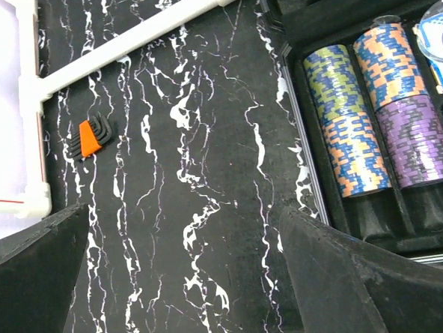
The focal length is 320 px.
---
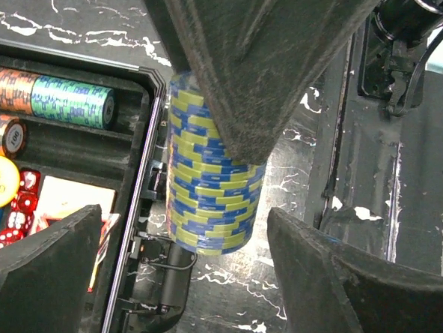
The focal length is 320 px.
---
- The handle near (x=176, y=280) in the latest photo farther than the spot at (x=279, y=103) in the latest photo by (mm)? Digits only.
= 190
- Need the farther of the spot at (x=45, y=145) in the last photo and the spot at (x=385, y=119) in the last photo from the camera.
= spot at (x=385, y=119) in the last photo
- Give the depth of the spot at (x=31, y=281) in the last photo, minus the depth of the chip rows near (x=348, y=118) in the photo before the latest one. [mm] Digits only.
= -210
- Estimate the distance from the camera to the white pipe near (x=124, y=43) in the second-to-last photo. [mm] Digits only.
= 434
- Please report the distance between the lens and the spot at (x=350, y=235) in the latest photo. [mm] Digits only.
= 345
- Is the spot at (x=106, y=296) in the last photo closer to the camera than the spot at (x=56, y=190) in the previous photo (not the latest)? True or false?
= True.
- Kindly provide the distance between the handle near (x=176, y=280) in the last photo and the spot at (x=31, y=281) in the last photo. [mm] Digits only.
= 221
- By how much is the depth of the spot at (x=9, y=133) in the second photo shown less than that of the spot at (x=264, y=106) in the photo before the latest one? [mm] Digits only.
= 88
